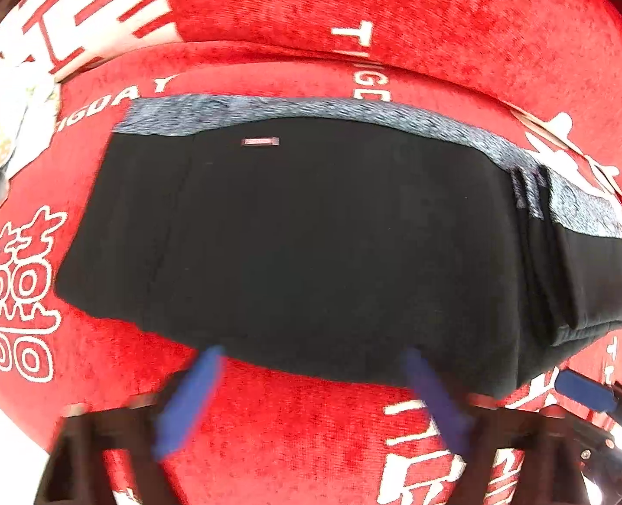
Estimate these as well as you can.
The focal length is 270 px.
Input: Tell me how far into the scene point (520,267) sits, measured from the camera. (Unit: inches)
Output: around 6.6 inches
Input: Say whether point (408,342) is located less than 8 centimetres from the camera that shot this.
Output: no
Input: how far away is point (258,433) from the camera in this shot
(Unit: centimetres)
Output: around 14.8 centimetres
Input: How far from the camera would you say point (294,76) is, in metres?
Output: around 0.217 metres
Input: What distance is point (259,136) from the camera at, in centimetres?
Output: around 18.1 centimetres
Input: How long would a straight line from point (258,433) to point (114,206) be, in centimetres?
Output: around 20.6 centimetres
